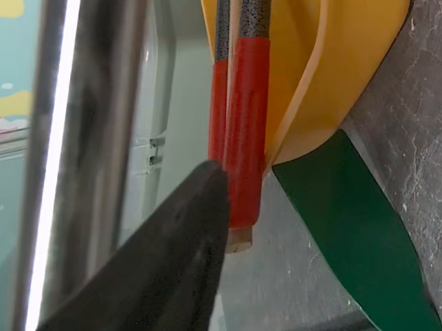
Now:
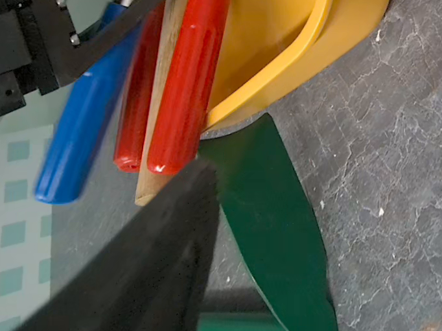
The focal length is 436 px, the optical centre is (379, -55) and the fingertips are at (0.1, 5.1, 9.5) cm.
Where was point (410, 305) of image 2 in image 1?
out of view
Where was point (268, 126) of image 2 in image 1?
[347, 144]
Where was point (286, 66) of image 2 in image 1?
[310, 82]
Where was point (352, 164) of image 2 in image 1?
[420, 159]
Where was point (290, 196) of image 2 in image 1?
[377, 208]
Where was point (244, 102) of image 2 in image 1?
[292, 124]
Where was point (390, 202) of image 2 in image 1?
out of view
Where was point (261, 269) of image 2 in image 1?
[351, 279]
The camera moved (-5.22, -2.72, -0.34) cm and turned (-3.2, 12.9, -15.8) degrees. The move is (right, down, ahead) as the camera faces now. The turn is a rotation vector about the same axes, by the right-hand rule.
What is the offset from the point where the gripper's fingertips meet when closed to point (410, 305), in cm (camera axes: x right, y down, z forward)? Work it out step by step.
Match in image 1: out of view, so can't triangulate
Estimated depth ~ 23.7 cm
Right of the camera ~ 1.7 cm
Down from the camera ~ 18.3 cm
From the fingertips = (right, down, depth) - fingertips = (1.7, 18.3, 23.7) - (0.1, 5.1, 9.5) = (1.6, 13.2, 14.2) cm
Would closing now pinch that exact spot? no
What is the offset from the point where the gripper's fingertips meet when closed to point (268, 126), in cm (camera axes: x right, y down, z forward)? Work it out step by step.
Match in image 1: (347, 144)
Lens distortion: small
Corrected for the turn = (347, 144) rotated by (3.2, -12.9, 15.8) degrees = (195, 95)
Shift in x = 195 - 268 = -73 px
Pixels from centre = 195 - 379 = -184 px
Depth = (focal length * move right - pixels from centre * move ahead) / shift = (436 * (-5.22) - (-184) * (-0.34)) / (-73) = (-2275.92 - 62.56) / (-73) = -2338.48 / (-73) = 32.0 cm
Right of the camera ~ -8.2 cm
Down from the camera ~ 12.5 cm
From the fingertips = (right, down, depth) - fingertips = (-8.2, 12.5, 32.0) - (0.1, 5.1, 9.5) = (-8.3, 7.4, 22.5) cm
Would closing now pinch that exact spot? no
